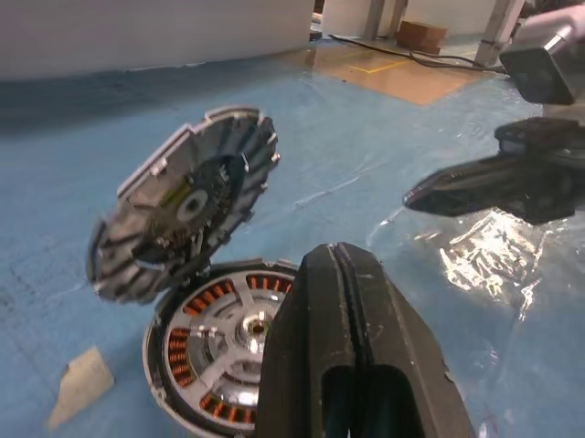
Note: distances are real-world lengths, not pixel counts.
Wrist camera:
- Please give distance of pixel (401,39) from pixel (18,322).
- 45.7 inches.
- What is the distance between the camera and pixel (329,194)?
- 12.6 inches.
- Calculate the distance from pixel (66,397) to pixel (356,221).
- 8.5 inches.
